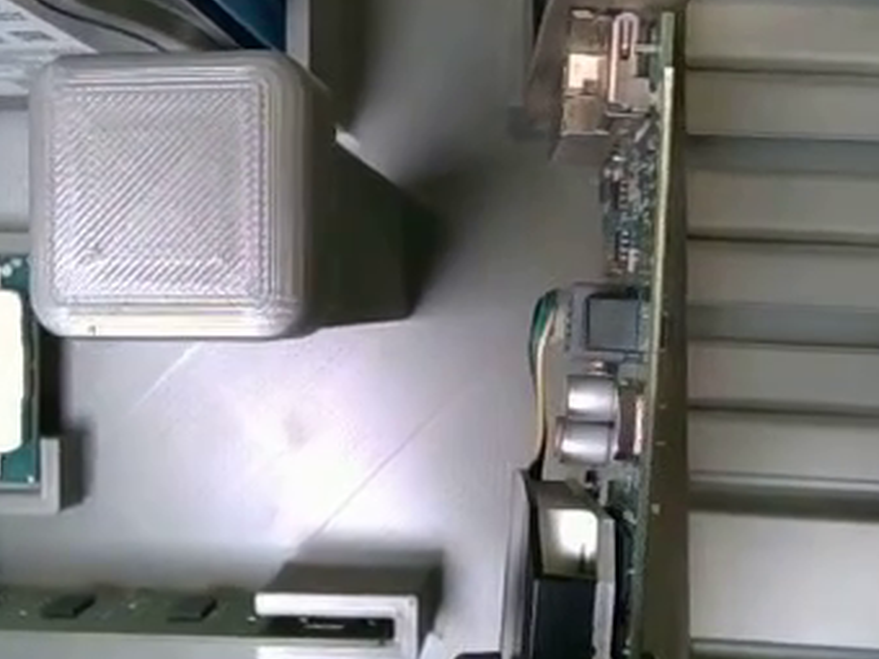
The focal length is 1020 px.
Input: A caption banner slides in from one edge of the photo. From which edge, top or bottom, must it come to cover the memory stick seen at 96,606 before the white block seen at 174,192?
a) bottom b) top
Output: a)
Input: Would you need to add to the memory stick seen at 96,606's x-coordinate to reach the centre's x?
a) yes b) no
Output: a)
